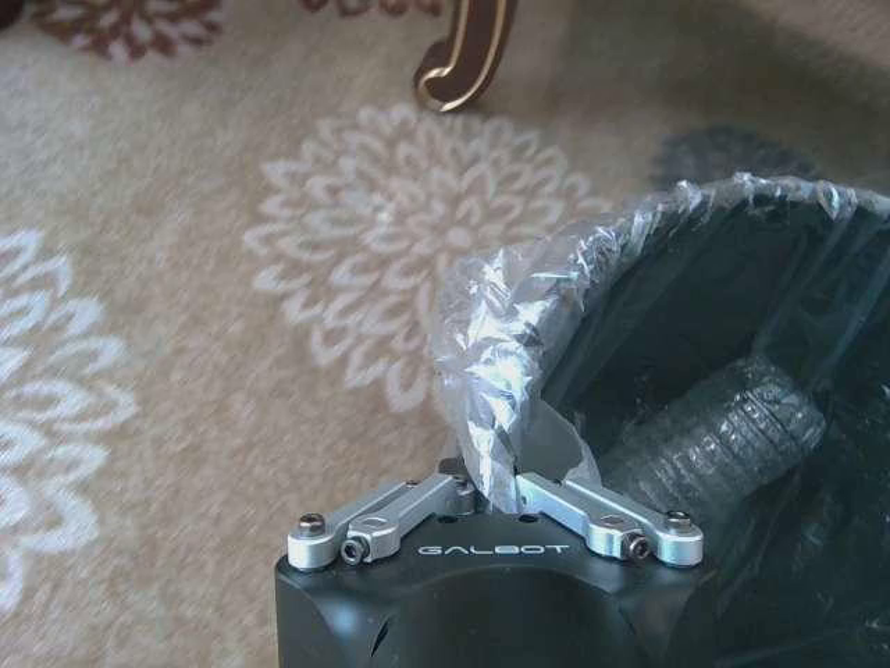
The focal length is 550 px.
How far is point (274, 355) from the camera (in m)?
0.51
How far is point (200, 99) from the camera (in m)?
0.63
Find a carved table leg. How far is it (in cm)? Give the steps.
Position in the image: (459, 66)
Edges: (445, 39), (496, 66)
Size in pixels = √((496 - 445)² + (66 - 39)²) = 58 px
Actual size ≈ 6.8 cm
Distance = focal length · actual size / size in pixels = 550 · 6.8 / 58 = 64.5 cm
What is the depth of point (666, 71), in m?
0.90
